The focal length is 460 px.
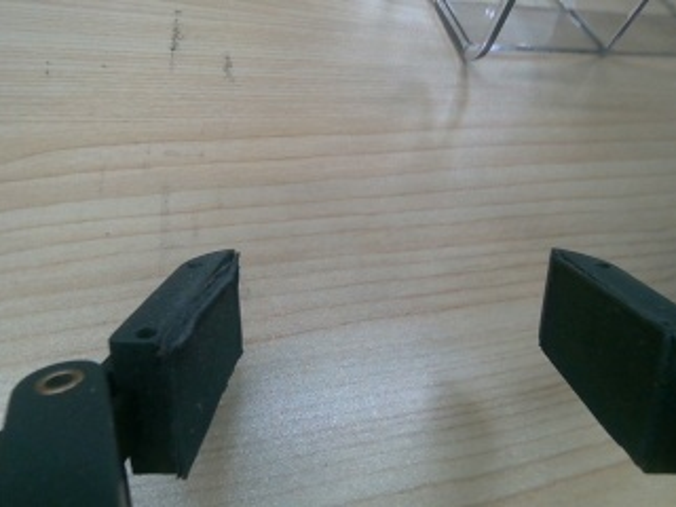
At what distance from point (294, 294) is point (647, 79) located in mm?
214

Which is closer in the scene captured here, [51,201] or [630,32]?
[51,201]

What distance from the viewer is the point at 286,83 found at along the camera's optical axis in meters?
0.182

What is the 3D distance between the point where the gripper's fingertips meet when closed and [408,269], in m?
0.032

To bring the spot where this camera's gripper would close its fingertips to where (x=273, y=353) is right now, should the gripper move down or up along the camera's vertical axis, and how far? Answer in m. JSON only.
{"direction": "down", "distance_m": 0.019}

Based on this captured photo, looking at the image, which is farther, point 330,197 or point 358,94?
point 358,94

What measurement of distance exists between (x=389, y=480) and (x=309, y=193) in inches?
3.51

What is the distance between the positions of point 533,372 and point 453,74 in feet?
0.438

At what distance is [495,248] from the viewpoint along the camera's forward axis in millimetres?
153

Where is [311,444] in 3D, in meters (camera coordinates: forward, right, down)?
(0.112, -0.006, 0.047)

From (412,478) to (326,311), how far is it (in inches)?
1.90

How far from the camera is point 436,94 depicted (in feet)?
0.632

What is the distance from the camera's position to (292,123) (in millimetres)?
170

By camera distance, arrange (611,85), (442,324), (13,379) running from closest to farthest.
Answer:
1. (13,379)
2. (442,324)
3. (611,85)

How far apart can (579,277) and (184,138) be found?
13.0 centimetres

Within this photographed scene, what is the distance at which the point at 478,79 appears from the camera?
20.3 centimetres

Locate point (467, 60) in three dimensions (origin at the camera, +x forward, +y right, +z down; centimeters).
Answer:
(20.9, 6.0, -8.9)

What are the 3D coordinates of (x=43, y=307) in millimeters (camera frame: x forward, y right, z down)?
(120, -77, 14)

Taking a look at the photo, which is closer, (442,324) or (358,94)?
(442,324)

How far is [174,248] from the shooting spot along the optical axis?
0.442 ft

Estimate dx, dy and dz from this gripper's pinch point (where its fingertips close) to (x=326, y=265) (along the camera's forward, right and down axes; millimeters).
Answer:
(26, -15, -4)

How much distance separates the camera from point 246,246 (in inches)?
5.45

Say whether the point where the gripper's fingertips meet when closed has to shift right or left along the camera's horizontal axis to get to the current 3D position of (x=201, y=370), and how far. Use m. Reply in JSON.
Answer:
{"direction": "left", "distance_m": 0.034}

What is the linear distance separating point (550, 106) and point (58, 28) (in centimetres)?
20.7

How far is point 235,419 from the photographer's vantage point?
0.368ft

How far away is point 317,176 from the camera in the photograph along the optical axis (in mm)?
158

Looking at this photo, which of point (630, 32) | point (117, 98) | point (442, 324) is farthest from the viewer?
point (630, 32)
